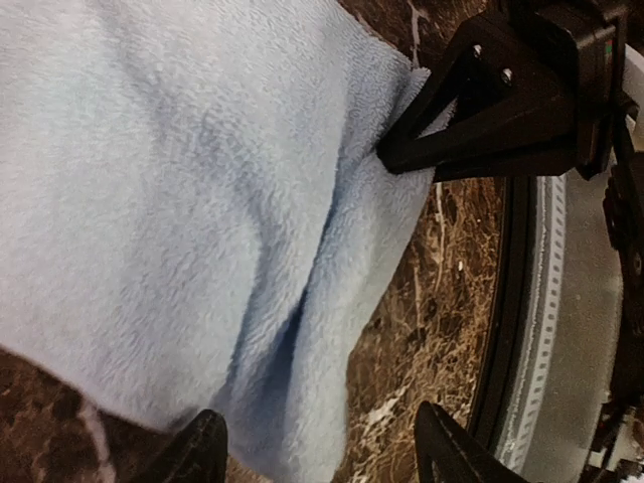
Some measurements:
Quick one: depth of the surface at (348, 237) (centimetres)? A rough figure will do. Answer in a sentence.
The depth is 13 cm.
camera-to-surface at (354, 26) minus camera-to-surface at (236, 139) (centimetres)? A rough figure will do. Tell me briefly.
By about 3 cm.
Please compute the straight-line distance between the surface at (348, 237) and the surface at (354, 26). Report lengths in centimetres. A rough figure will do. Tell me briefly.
Somewhere around 10 cm.
